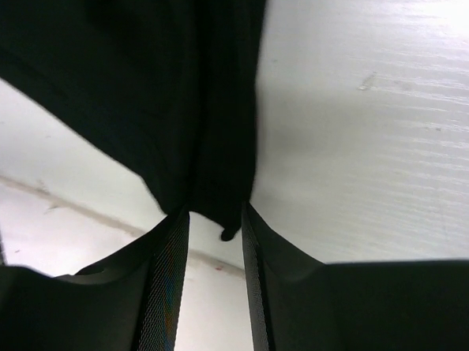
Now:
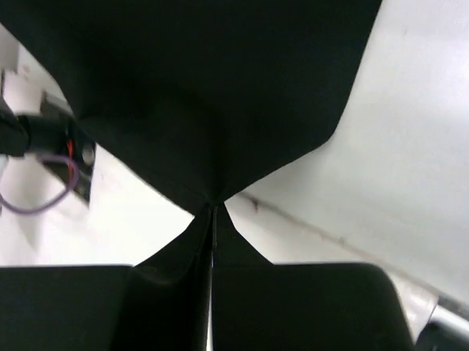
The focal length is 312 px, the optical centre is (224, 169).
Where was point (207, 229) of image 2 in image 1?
on the gripper
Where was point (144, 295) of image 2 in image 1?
on the gripper
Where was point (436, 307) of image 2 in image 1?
out of view
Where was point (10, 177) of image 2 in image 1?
out of view
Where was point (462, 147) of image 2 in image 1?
out of view
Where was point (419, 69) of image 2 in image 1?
out of view
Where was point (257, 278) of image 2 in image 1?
on the gripper
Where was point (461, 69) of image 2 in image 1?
out of view
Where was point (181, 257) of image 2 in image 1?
on the gripper
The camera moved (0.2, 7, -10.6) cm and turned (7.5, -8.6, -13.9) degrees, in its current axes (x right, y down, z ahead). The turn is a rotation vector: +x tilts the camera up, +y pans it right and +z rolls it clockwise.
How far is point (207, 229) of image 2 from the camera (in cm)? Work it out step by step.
Match in image 1: it moves with the camera, so can't triangulate
Depth ≈ 10.9 cm
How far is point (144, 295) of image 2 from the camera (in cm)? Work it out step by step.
Match in image 1: it moves with the camera, so can't triangulate
Depth ≈ 4.0 cm
